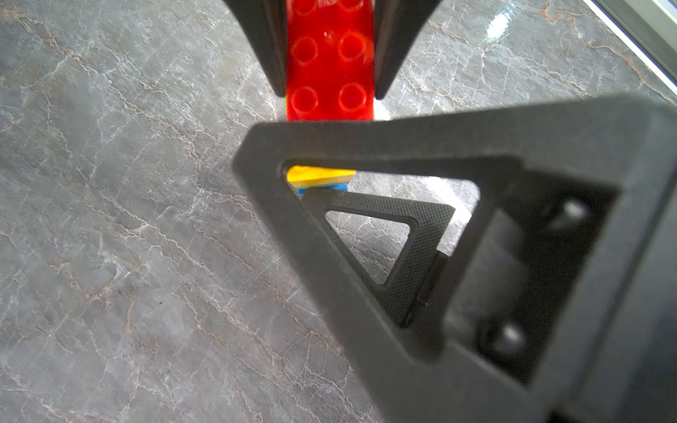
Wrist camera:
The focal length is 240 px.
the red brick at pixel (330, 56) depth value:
8.1 centimetres.
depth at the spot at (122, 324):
16.0 centimetres.
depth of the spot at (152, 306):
16.1 centimetres.
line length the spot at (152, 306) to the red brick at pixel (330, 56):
18.0 centimetres.
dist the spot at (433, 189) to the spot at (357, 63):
11.7 centimetres.
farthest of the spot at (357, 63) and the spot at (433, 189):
The spot at (433, 189).
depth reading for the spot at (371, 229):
16.7 centimetres.
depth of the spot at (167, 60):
18.1 centimetres.
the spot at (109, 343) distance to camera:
15.8 centimetres.
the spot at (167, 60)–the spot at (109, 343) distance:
19.3 centimetres.
